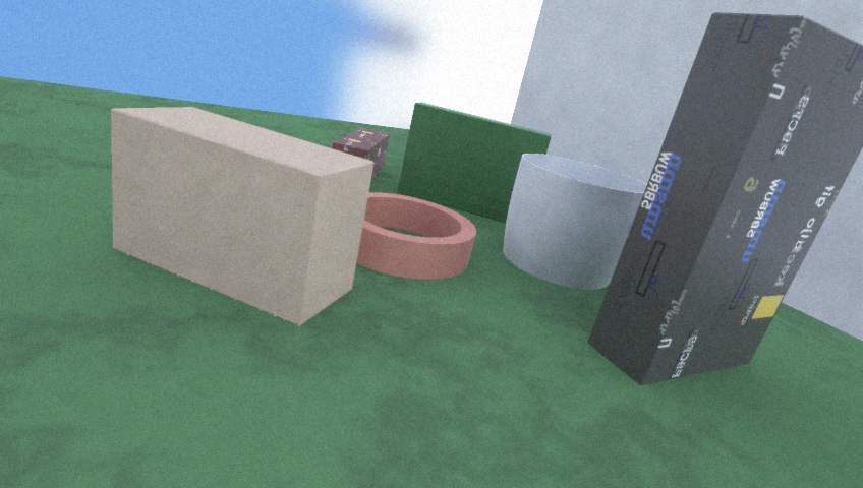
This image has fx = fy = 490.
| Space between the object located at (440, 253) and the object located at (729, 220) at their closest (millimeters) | 92 |
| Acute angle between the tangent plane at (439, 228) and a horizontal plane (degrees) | 90 |
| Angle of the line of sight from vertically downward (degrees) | 70 |
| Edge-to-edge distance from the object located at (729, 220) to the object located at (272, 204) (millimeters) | 134 |
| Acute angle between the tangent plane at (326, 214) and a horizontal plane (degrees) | 90 |
